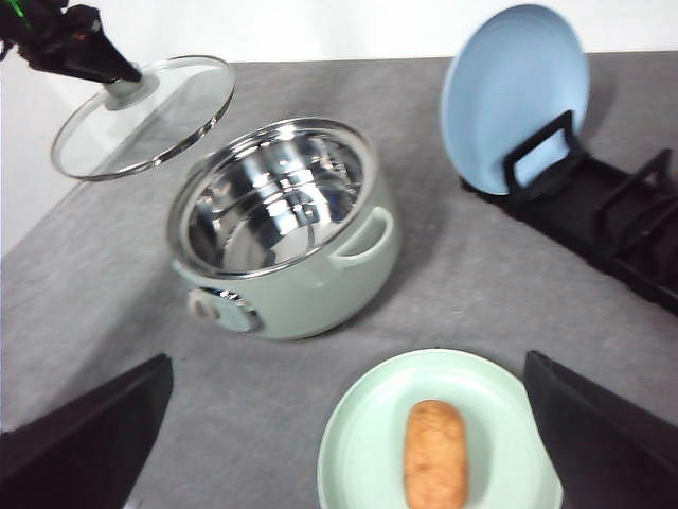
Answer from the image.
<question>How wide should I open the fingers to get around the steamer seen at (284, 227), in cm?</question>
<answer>22.7 centimeters</answer>
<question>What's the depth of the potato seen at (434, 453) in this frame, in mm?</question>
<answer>373 millimeters</answer>
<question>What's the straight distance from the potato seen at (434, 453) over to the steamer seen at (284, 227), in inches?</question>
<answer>13.3 inches</answer>
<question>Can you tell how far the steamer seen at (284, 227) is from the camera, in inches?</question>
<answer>24.1 inches</answer>
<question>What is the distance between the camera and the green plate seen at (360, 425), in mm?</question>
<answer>450 millimeters</answer>
